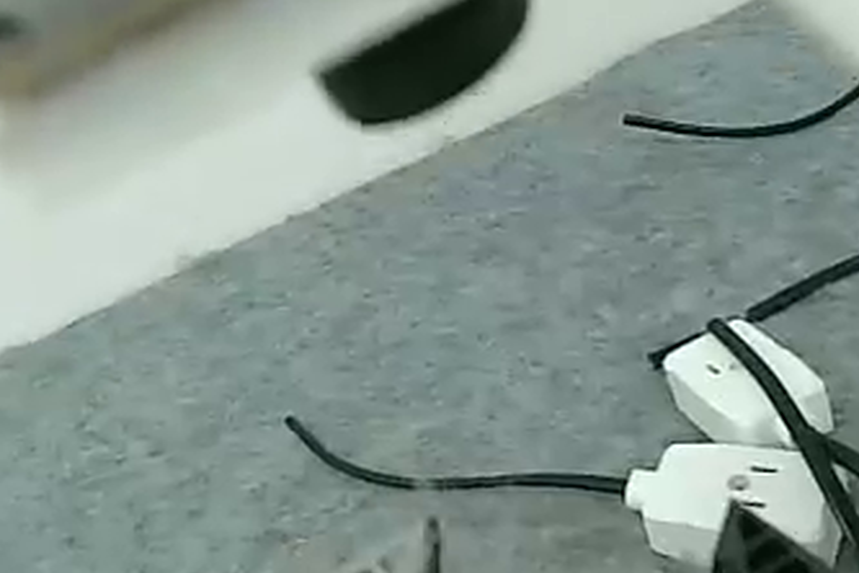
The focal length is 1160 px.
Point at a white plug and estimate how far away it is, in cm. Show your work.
Location: (684, 496)
Opposite edges: (628, 504), (824, 504)
Apparent size = 824 − 628 = 196 px
Physical size ≈ 5.4 cm
Distance from the camera = focal length × physical size / apparent size = 1160 × 5.4 / 196 = 32.0 cm
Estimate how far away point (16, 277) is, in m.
0.46
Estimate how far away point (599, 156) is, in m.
0.49
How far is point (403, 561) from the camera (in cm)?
11.9
